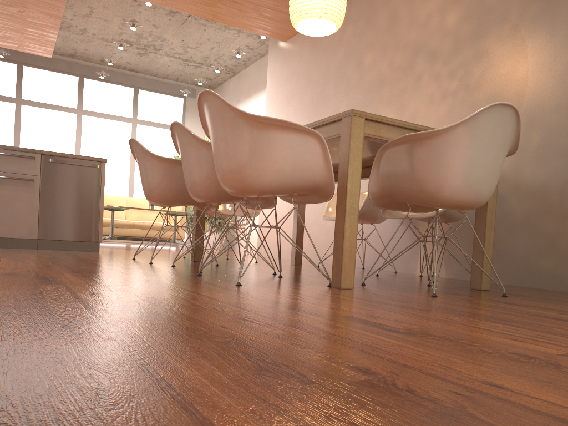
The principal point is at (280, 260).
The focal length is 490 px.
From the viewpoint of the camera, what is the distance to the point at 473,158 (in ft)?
7.15

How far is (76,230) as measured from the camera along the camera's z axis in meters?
4.59

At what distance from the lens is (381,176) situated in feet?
7.98

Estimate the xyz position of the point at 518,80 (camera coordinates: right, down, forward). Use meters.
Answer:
(1.65, -1.25, 3.39)

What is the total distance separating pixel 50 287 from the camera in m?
1.60

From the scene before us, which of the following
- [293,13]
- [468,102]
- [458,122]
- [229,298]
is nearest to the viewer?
[229,298]

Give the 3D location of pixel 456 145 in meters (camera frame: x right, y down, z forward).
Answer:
(0.78, -0.51, 2.16)

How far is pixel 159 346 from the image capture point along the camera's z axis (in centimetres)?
85

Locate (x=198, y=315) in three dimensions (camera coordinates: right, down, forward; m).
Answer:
(-0.20, 0.14, 1.21)

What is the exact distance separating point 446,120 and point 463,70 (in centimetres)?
39

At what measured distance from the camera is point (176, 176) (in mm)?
3355

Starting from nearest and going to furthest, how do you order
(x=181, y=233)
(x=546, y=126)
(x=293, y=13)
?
(x=546, y=126) < (x=293, y=13) < (x=181, y=233)

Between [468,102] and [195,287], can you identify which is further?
[468,102]

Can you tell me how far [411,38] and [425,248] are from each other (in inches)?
109

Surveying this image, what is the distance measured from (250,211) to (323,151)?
2.39 metres

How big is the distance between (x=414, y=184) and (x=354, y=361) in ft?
5.37

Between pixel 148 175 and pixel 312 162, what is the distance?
159 cm

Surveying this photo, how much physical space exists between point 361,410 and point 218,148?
1863mm

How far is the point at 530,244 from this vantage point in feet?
10.7

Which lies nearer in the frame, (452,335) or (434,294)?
(452,335)

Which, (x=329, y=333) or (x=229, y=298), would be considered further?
(x=229, y=298)

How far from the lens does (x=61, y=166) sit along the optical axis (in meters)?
4.49

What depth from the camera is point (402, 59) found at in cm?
441
